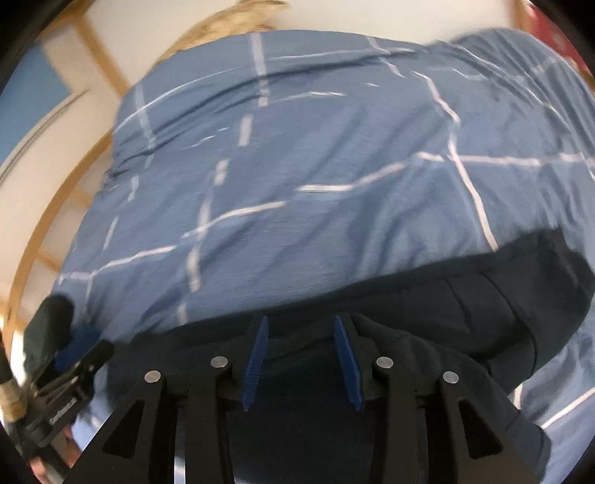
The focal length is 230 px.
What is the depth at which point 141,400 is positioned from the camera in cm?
5.1

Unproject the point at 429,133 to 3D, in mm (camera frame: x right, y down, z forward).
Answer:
(150, -143, 209)

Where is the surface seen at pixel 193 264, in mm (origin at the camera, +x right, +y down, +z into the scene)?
(-118, 9, 233)

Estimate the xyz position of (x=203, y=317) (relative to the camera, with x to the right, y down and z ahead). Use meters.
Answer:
(-0.097, 0.061, 0.209)

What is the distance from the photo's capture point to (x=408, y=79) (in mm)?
252

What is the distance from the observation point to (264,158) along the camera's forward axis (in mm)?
261

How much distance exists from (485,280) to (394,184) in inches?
4.84

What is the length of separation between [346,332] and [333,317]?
0.063 metres

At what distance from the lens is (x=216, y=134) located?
38.1 cm

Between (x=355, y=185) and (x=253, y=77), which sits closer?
(x=355, y=185)

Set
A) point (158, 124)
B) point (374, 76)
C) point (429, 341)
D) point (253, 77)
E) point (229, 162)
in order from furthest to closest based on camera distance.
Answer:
point (158, 124) → point (253, 77) → point (374, 76) → point (229, 162) → point (429, 341)

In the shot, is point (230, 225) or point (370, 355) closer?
point (370, 355)

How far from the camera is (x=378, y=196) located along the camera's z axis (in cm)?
20.5

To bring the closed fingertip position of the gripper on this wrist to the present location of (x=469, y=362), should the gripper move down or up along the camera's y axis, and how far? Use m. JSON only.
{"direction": "down", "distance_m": 0.030}

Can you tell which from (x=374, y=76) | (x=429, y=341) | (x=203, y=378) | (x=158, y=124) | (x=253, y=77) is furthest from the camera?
(x=158, y=124)

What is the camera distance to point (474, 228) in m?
0.167

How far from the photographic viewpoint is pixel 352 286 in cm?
17.5

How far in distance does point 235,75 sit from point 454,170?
0.507m

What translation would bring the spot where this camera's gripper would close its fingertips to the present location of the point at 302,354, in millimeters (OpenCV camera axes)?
(0, 31, 19)

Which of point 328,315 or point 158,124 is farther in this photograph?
point 158,124

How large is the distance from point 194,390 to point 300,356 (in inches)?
3.85

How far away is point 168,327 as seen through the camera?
21.7 centimetres

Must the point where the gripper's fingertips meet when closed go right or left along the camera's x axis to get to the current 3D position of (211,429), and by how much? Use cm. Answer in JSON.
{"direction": "left", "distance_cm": 2.5}

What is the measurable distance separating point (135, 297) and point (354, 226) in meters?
0.293

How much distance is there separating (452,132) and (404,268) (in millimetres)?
192

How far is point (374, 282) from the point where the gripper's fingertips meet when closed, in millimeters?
69

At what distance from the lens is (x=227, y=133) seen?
355 mm
